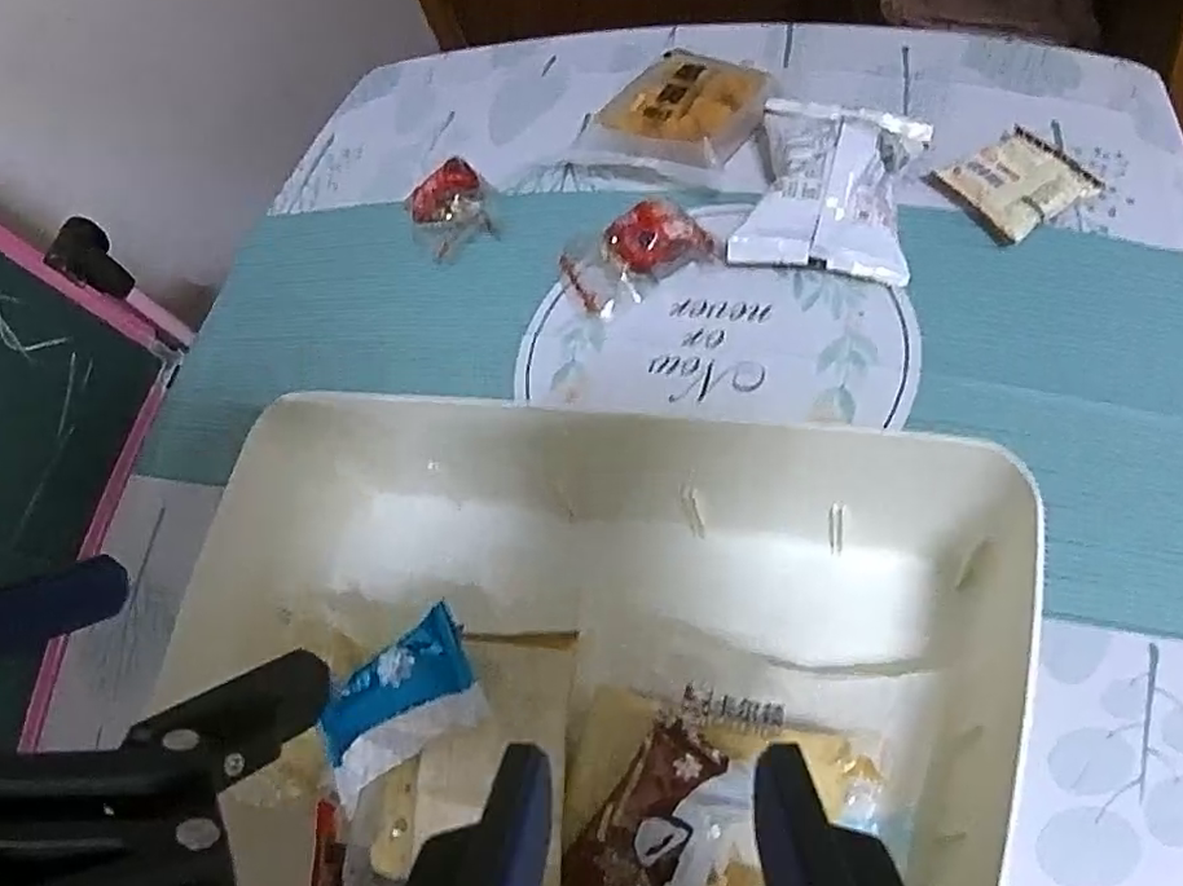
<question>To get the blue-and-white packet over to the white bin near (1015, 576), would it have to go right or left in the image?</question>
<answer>right</answer>
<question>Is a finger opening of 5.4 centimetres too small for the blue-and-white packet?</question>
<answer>no</answer>
